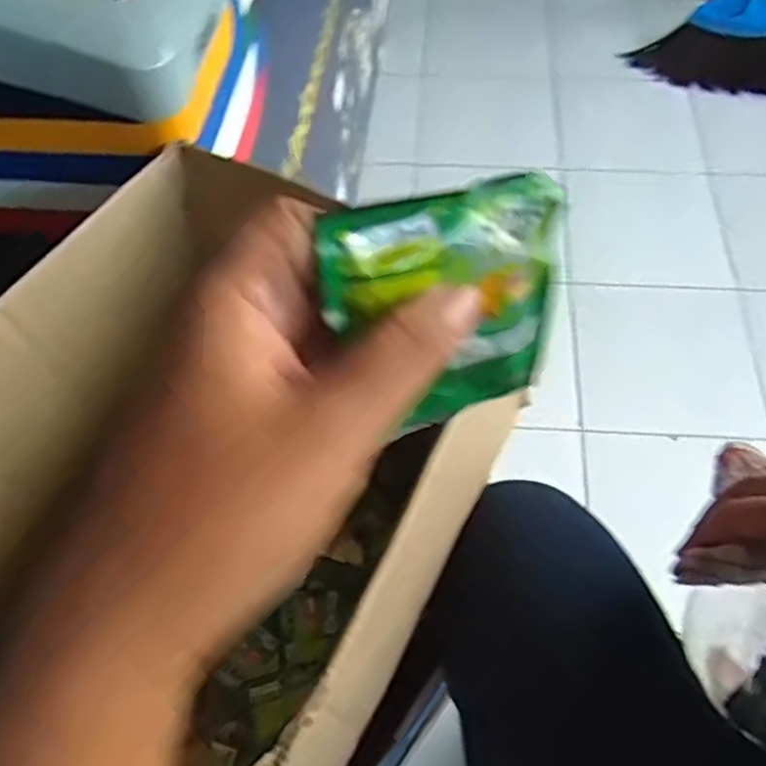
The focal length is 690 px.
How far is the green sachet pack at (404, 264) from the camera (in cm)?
20.0
